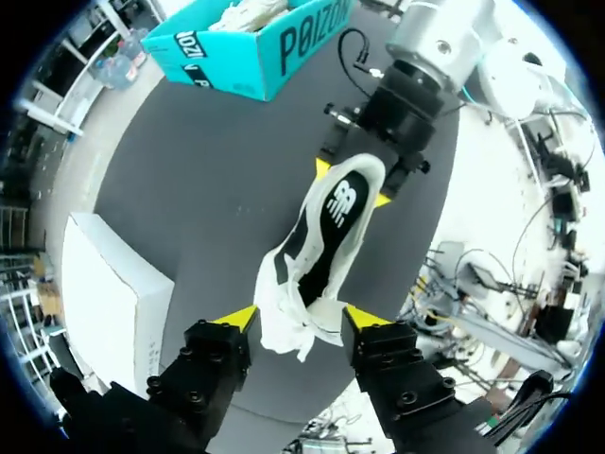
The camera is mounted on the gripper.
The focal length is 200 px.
The range from the camera to the dark insole at column 338, row 203 is 26.4cm.
Looking through the camera, the spot at column 264, row 141 is about 30.2cm away.
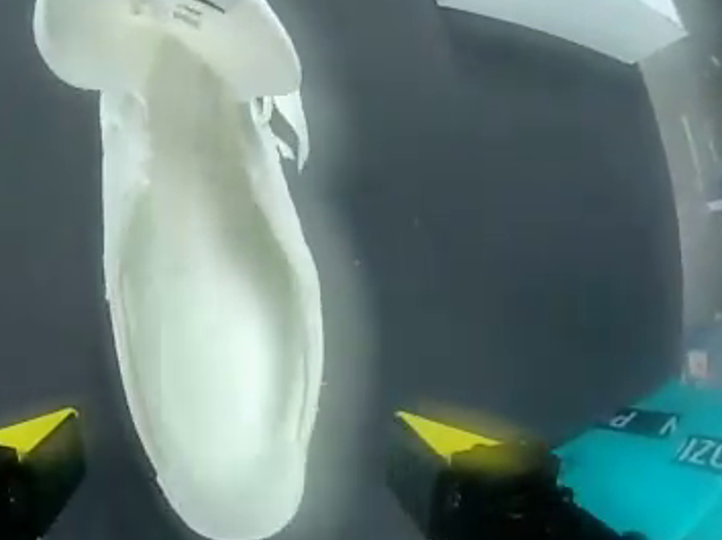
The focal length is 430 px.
The range from the camera to the spot at column 23, row 361 is 18.2cm.
Looking through the camera, the white shoe at column 204, row 259 is about 14.4cm away.
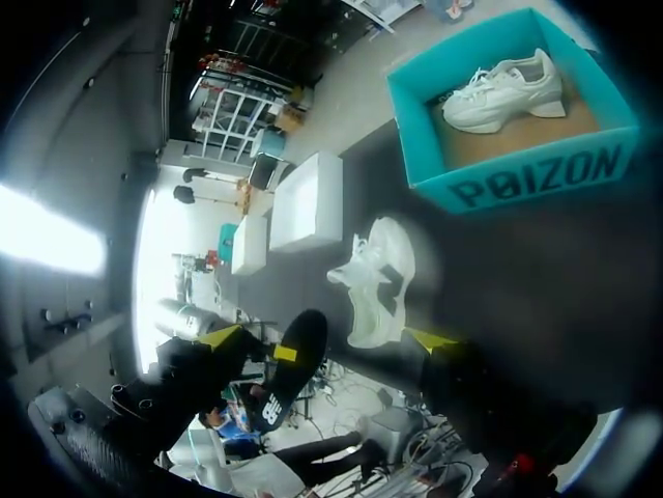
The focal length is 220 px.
The range from the camera to the shoe at column 378, row 280 is 42.5cm.
Looking through the camera, the spot at column 236, row 266 is about 134.2cm away.
